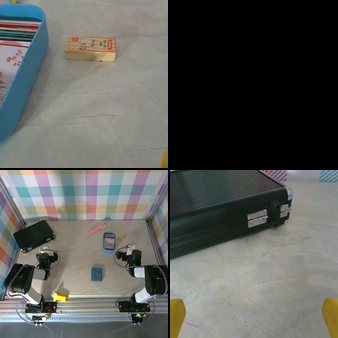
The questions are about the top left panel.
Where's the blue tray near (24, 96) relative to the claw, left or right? left
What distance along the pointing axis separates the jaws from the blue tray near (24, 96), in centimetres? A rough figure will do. ~10 cm
